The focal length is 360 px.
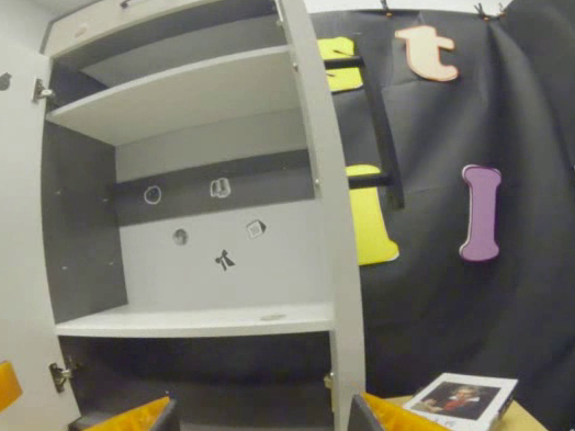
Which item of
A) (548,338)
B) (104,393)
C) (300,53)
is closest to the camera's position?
(300,53)

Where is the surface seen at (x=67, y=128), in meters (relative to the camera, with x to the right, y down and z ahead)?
(-0.447, -0.225, 0.611)

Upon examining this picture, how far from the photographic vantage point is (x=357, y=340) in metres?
0.175

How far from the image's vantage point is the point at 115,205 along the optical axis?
77.2 centimetres

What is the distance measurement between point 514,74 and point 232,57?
0.928 metres

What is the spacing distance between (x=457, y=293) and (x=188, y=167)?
30.52 inches

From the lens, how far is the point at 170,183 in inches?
29.89

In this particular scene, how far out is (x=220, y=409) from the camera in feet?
1.985

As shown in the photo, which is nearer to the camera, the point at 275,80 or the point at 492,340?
the point at 275,80

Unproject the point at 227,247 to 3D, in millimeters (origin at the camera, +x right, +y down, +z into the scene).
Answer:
(-126, 75, 727)

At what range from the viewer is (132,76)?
721 millimetres

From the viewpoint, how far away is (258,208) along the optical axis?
2.381ft

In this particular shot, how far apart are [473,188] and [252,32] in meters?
0.697

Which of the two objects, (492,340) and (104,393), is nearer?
(104,393)

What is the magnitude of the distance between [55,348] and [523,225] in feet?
3.853

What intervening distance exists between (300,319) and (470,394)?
0.434m

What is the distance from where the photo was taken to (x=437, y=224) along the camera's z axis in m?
0.871

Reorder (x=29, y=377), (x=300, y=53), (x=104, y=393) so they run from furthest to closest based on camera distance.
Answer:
(x=104, y=393) → (x=29, y=377) → (x=300, y=53)

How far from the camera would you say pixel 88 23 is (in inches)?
20.82

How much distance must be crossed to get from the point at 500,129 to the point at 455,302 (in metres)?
0.580

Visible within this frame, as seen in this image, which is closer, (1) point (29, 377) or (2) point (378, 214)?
(1) point (29, 377)

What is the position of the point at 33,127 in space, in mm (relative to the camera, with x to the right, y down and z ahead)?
(-452, -205, 503)

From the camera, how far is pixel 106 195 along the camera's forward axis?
2.431 ft
